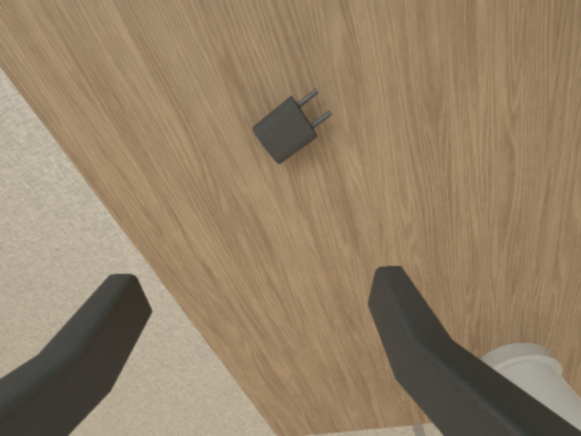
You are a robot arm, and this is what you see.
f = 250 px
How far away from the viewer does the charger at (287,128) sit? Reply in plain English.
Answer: From the viewpoint of this photo, the charger at (287,128) is 190 mm away.
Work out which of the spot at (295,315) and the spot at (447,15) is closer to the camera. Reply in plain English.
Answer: Between the spot at (295,315) and the spot at (447,15), the one more in the foreground is the spot at (447,15).
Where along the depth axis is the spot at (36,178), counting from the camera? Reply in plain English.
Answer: From the lens, the spot at (36,178) is about 1176 mm away.
